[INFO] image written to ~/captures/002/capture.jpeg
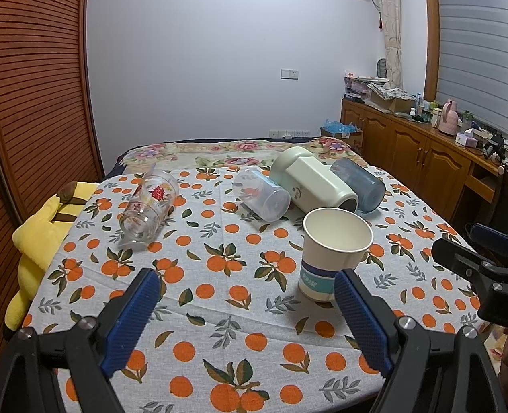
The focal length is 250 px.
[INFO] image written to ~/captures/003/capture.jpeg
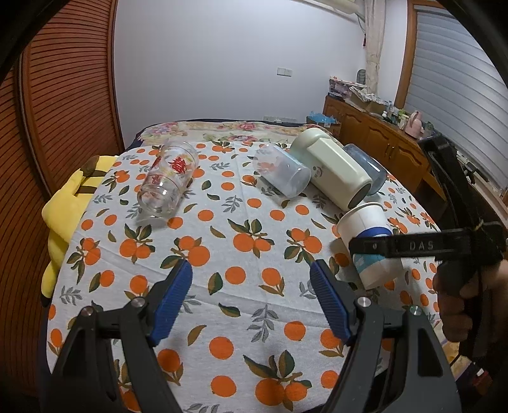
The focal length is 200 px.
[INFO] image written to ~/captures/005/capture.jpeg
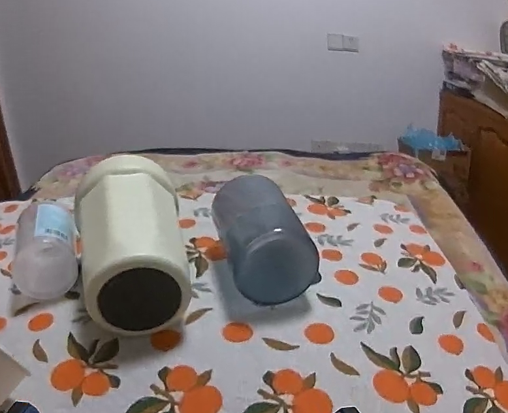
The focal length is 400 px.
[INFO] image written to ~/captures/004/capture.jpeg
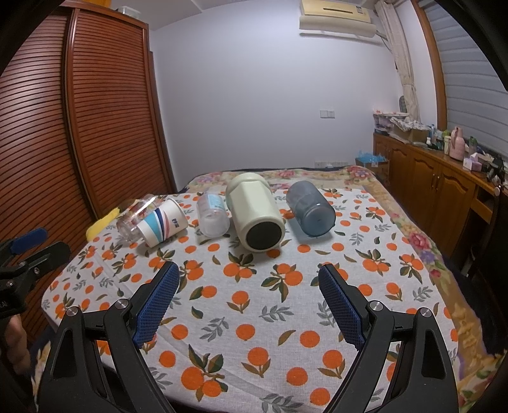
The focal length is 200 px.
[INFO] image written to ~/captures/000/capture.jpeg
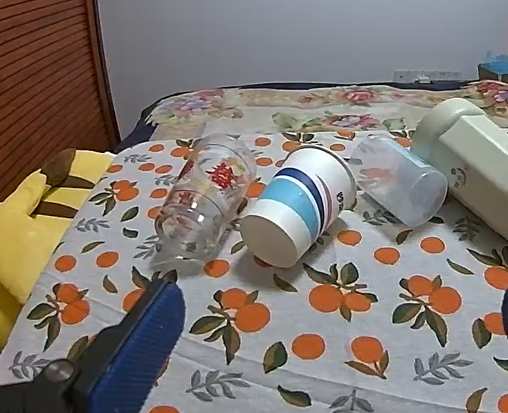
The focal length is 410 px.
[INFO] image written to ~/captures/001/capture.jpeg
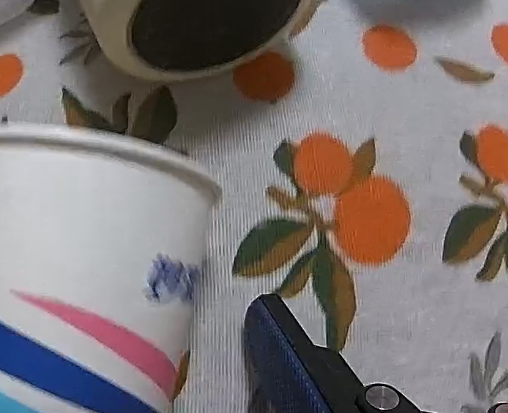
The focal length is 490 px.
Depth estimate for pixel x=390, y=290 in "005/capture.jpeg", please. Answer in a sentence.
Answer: The camera is 30.9 cm from pixel x=390, y=290 in "005/capture.jpeg".
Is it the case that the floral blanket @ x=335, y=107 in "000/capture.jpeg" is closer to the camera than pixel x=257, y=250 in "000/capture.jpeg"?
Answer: No.
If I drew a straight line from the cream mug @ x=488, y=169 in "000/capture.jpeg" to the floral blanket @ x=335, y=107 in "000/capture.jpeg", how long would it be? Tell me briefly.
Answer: Approximately 108.6 cm.
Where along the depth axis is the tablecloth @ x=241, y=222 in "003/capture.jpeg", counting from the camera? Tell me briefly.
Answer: Estimated at 24.7 cm.
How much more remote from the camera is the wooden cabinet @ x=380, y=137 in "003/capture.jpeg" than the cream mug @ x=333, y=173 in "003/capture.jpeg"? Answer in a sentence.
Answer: I'd say 107.7 cm.
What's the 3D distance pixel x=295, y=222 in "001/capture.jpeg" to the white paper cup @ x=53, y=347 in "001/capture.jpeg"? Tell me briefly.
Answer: roughly 8.1 cm
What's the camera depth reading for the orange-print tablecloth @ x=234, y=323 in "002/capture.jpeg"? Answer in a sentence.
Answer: I'd estimate 22.2 cm.
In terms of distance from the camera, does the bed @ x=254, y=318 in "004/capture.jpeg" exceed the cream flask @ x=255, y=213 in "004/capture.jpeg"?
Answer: No.
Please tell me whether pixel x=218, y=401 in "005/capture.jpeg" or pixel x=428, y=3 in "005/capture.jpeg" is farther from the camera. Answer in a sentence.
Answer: That would be pixel x=428, y=3 in "005/capture.jpeg".
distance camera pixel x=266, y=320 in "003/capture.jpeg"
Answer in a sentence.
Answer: That's 15.9 cm.
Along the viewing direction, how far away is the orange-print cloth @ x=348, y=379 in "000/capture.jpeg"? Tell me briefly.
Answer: 22.3 cm.
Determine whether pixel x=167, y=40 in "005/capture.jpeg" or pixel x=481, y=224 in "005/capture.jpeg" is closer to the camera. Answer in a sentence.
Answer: Pretty sure it's pixel x=481, y=224 in "005/capture.jpeg".
